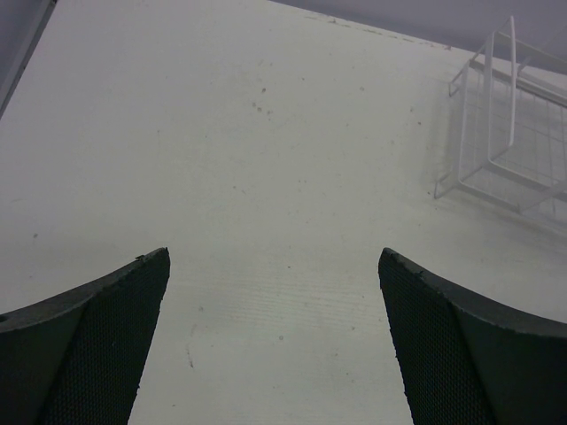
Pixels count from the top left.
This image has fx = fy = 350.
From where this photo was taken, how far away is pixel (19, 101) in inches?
roughly 16.7 inches
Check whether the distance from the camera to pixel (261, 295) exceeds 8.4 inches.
yes
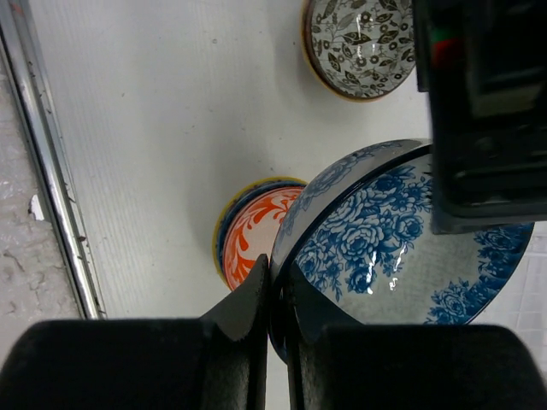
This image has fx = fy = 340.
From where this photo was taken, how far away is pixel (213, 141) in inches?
roughly 13.1 inches
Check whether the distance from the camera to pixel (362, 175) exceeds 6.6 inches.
no
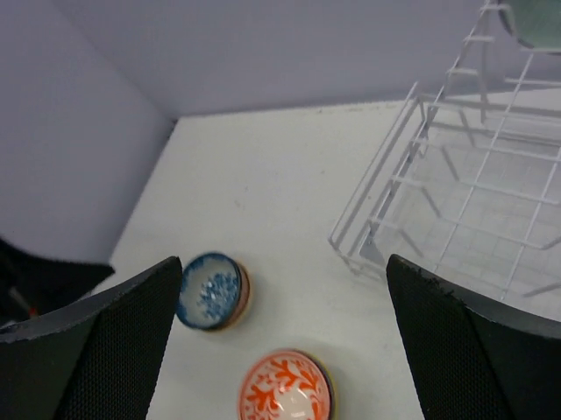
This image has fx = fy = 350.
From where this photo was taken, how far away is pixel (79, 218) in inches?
roughly 30.4 inches
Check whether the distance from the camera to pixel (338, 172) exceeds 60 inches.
no
